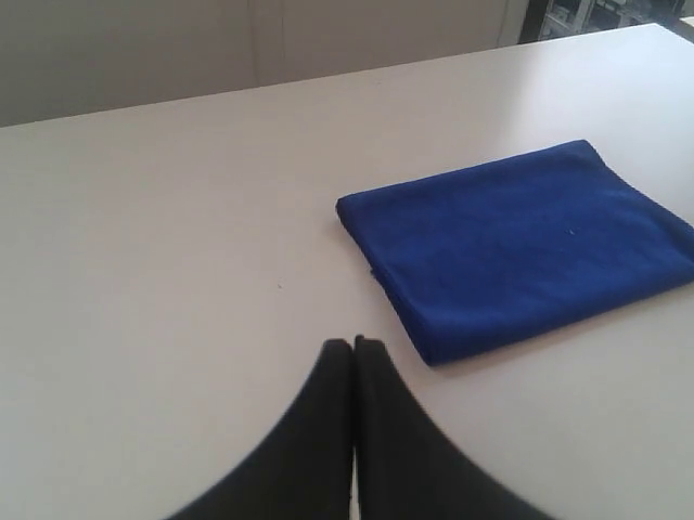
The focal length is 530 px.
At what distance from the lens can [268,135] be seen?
617 mm

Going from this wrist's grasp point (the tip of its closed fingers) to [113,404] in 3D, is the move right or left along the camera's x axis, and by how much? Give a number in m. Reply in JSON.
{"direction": "left", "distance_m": 0.156}

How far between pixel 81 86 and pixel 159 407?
24.18 inches

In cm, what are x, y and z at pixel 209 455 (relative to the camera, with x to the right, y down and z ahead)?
(-8.4, 13.7, 33.5)

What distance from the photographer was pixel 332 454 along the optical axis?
0.07 metres

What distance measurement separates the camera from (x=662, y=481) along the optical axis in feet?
1.08

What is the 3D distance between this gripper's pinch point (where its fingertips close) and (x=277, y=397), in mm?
263

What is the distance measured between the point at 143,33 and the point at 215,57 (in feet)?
0.42

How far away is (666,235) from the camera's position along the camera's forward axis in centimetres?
48.1

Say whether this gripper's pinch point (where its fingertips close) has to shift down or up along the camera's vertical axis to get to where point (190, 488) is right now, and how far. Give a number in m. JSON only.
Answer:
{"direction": "down", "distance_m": 0.118}

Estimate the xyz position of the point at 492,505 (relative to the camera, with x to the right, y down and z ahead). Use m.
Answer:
(0.017, 0.031, 0.061)

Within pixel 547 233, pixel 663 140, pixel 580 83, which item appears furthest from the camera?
pixel 580 83

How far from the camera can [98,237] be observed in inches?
18.90

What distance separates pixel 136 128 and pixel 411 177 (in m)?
0.33

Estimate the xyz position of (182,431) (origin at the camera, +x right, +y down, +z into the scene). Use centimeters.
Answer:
(-10.4, 12.6, 34.6)

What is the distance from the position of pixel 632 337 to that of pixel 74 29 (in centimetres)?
77.7

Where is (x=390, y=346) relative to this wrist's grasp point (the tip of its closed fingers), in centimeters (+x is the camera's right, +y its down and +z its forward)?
(3.3, 5.1, 28.1)

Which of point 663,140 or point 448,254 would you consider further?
point 663,140

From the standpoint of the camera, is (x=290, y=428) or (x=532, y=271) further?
(x=532, y=271)

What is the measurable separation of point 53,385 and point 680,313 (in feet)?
1.56

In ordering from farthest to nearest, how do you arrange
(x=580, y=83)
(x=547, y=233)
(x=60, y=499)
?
(x=580, y=83), (x=547, y=233), (x=60, y=499)

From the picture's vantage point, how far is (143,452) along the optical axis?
13.18 inches

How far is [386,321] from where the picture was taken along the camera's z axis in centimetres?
41.8

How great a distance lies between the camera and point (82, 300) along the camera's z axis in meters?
0.42

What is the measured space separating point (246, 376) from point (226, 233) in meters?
0.16

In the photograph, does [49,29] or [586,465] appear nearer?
[586,465]

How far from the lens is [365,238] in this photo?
0.48 metres
